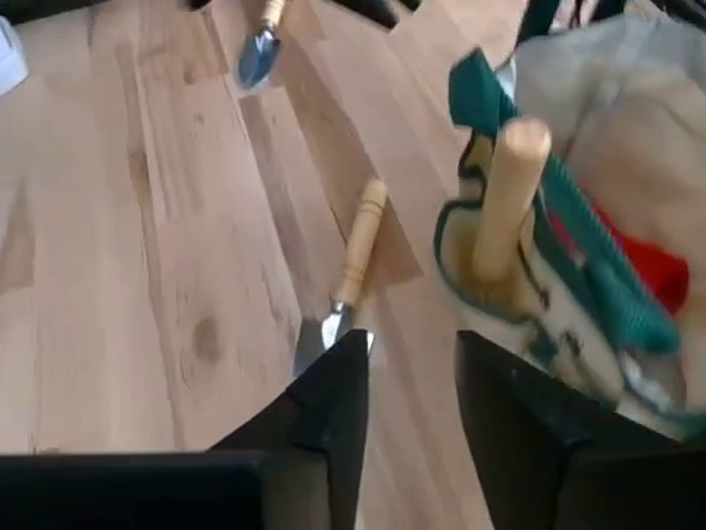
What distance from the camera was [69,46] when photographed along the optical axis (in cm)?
49.4

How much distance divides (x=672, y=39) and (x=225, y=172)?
0.308 metres

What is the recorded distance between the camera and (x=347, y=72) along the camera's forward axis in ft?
1.413

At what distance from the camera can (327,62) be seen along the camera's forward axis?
1.444 ft

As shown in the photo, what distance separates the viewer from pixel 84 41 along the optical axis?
1.626 ft

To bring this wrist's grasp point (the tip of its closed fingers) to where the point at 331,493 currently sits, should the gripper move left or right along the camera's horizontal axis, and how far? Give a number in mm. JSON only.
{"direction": "left", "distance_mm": 18}

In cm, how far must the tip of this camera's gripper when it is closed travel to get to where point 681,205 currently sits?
16.3

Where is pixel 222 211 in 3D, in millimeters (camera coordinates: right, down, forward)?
(-100, -41, 369)

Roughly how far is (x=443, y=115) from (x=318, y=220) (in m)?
0.141

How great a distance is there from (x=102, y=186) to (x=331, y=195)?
192 millimetres

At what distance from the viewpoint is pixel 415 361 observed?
11.57 inches

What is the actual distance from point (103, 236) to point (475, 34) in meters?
0.368

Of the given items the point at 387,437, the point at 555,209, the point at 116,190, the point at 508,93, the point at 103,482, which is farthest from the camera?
the point at 116,190

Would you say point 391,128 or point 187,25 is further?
point 187,25

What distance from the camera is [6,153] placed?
428mm

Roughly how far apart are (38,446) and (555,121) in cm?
35.2

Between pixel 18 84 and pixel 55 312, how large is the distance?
0.273 metres

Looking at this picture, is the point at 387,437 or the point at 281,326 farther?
the point at 281,326

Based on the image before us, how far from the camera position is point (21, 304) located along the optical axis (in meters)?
0.349

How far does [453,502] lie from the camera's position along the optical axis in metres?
0.254

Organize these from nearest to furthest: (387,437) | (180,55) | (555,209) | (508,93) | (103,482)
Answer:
(103,482), (555,209), (508,93), (387,437), (180,55)

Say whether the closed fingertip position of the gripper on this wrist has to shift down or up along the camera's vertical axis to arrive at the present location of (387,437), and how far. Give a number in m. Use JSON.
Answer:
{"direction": "down", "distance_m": 0.082}

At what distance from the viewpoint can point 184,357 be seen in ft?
1.030

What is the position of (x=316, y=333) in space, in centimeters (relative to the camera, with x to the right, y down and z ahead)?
(-2.3, 4.4, 31.1)

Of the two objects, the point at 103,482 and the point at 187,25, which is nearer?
the point at 103,482

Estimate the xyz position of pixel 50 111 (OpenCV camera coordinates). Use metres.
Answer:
(-0.280, -0.143, 0.449)

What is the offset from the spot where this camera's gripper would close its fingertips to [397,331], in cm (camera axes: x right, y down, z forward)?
(1.4, 2.5, 19.6)
